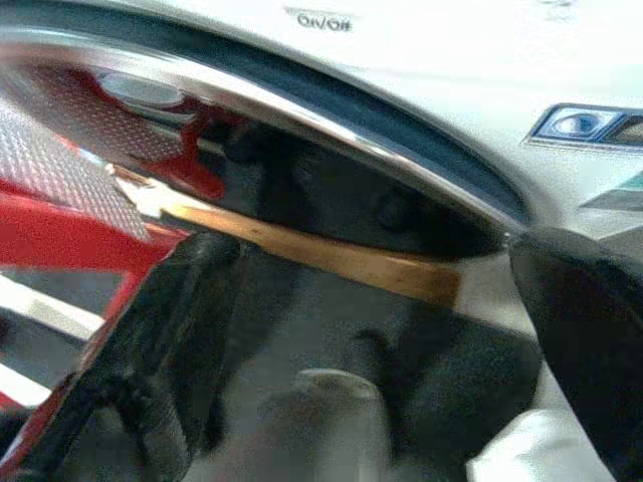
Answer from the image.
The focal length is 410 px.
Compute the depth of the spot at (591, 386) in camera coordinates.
The spot at (591, 386) appears at a camera distance of 74 mm.

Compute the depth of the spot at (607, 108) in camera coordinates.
The spot at (607, 108) appears at a camera distance of 131 mm.

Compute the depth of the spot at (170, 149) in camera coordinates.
The spot at (170, 149) appears at a camera distance of 425 mm.

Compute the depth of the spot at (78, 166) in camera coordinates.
The spot at (78, 166) appears at a camera distance of 357 mm.

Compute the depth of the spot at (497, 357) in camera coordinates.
The spot at (497, 357) appears at a camera distance of 589 mm.

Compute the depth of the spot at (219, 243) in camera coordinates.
The spot at (219, 243) appears at a camera distance of 85 mm.

